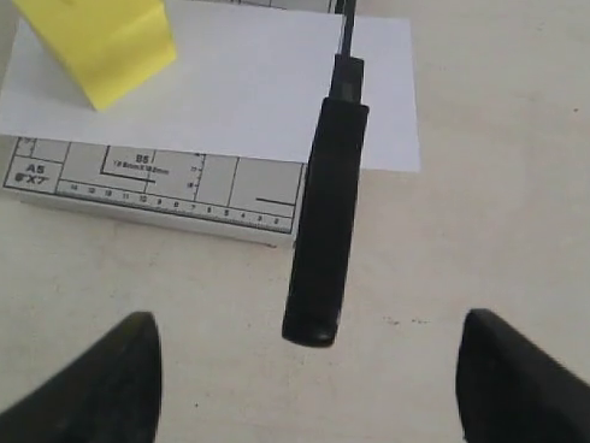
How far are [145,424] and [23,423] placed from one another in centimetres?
3.2

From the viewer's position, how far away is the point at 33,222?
38.6 cm

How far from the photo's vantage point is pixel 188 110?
372 mm

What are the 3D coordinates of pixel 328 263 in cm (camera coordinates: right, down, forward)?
(1.1, 1.4, 19.7)

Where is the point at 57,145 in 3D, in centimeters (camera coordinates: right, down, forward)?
(-14.3, -4.6, 36.4)

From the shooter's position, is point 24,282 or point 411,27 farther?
point 411,27

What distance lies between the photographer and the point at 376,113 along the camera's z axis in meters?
0.409

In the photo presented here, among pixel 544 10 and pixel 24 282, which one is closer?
pixel 24 282

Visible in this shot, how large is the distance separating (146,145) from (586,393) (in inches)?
12.47

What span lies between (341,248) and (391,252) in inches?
7.61

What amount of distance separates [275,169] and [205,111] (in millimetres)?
58

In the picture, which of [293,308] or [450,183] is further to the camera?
[450,183]

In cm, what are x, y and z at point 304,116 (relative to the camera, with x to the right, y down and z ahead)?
(0.6, -6.7, 37.4)

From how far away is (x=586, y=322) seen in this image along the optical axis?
1.246ft

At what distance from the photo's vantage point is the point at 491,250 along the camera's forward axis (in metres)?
0.389

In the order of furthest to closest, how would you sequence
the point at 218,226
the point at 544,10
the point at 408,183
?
the point at 544,10 → the point at 408,183 → the point at 218,226

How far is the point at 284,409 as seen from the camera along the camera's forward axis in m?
0.363

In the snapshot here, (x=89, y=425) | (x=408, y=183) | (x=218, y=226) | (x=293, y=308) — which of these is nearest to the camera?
(x=89, y=425)

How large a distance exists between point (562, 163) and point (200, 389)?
0.925 ft

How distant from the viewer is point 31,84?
373 millimetres

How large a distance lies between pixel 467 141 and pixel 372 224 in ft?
0.297

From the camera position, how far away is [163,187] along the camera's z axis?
359 millimetres

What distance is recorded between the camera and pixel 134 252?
15.09 inches
